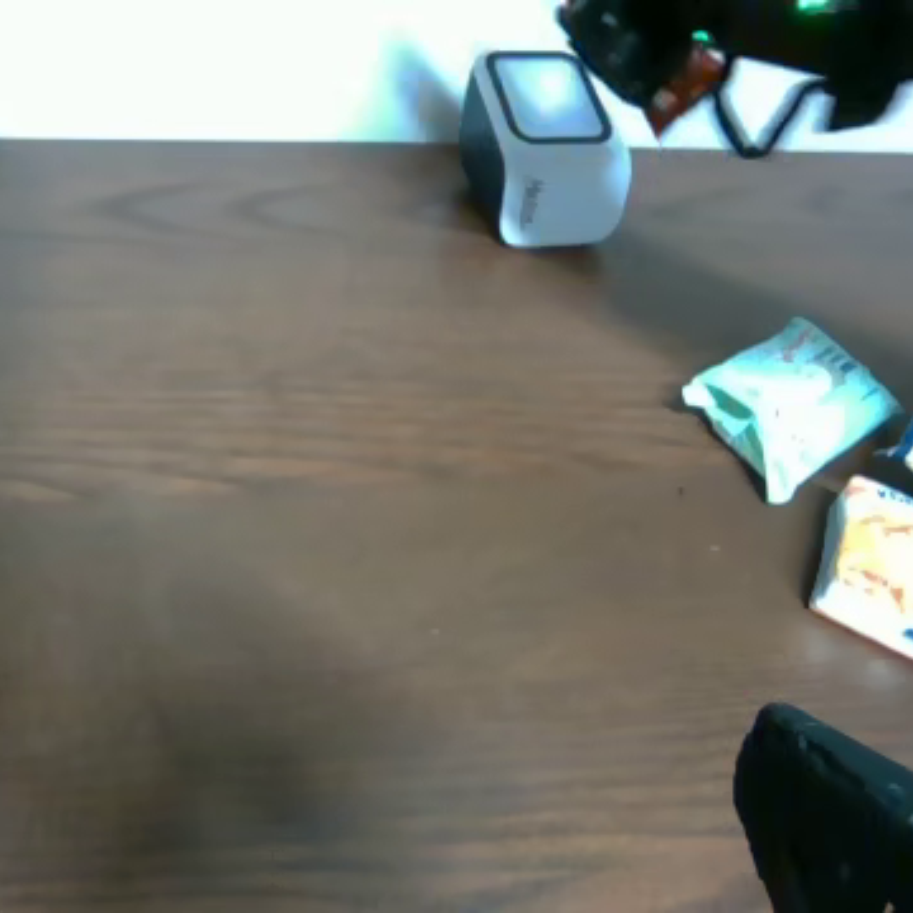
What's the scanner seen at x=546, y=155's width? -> 11.3 cm
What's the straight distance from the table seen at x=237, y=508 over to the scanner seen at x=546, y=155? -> 28.9 cm
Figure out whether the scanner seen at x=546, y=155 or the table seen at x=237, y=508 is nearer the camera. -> the table
